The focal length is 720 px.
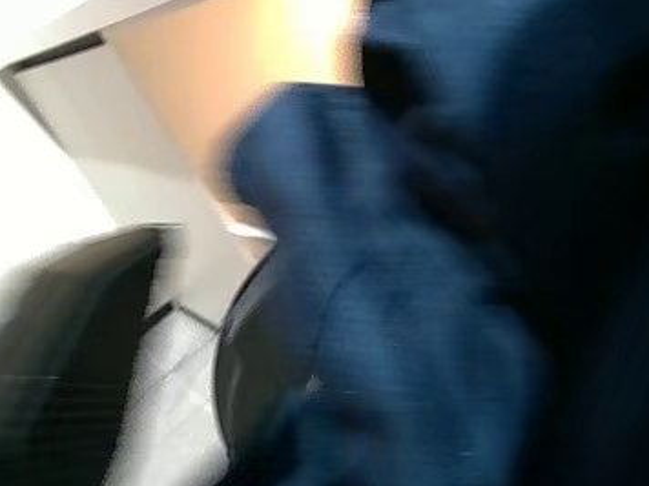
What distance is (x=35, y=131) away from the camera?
63.81 inches

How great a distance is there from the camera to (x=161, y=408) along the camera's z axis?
4.985 feet

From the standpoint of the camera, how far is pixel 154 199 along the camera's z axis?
1.346 meters

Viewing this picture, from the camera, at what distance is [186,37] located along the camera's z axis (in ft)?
2.612

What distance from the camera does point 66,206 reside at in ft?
5.541

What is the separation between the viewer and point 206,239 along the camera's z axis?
125.4 centimetres

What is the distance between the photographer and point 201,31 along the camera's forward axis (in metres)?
0.758

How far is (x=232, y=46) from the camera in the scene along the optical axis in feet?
2.375
